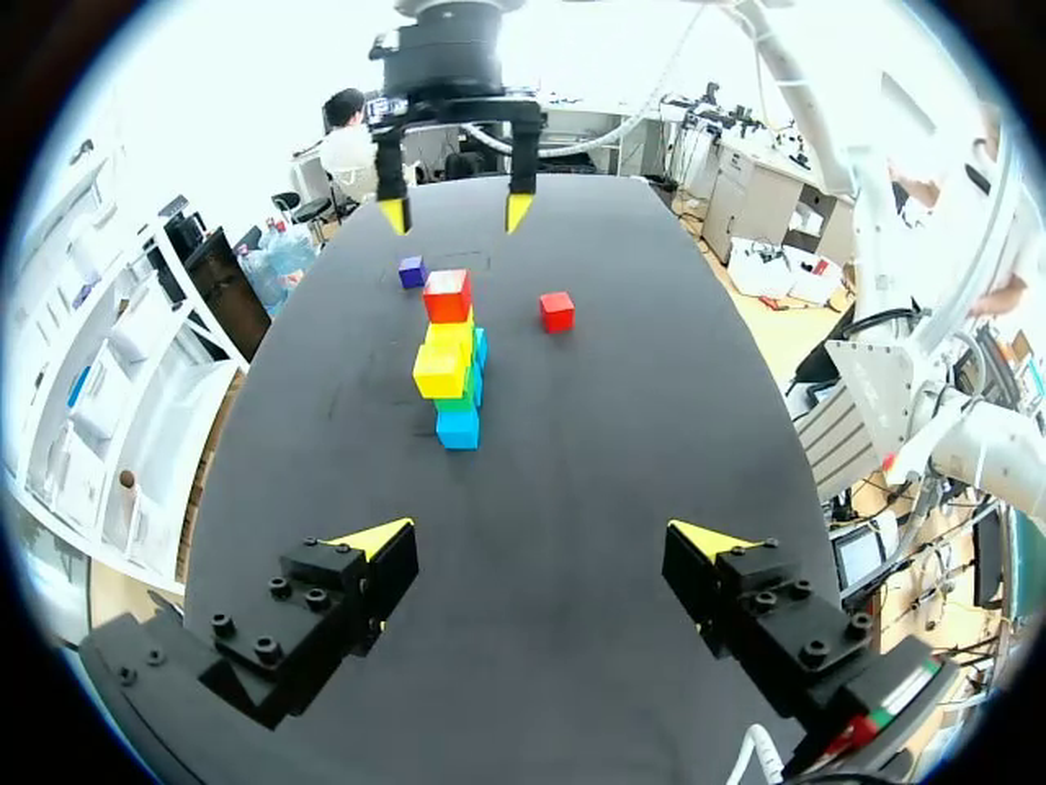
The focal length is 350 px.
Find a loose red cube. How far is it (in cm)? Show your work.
Position in the image: (556, 309)
Endpoints: (557, 291), (557, 334)
Span in pixels = 334 − 291 = 43 px
Real span ≈ 4.8 cm
Depth = focal length × real span / span in pixels = 350 × 4.8 / 43 = 39.1 cm
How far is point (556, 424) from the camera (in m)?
0.312
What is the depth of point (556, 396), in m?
0.329
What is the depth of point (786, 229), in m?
1.517
